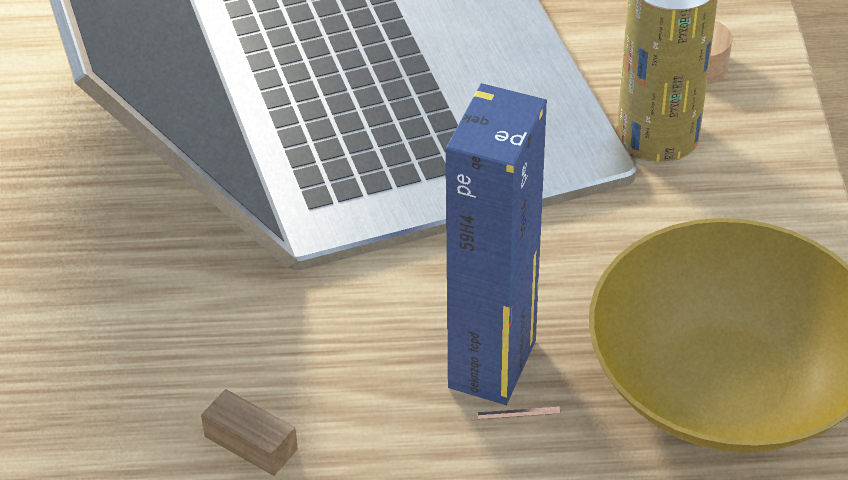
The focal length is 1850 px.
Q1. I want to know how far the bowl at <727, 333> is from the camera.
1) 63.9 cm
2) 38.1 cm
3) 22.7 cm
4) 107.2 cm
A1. 4

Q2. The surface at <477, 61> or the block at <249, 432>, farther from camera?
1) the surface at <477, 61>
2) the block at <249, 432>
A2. 1

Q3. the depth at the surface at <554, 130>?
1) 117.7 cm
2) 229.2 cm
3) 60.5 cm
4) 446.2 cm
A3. 1

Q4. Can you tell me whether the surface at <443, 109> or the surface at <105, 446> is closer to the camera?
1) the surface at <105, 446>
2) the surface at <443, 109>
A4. 1

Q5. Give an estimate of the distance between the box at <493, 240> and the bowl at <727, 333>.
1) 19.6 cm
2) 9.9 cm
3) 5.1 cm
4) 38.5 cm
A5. 1

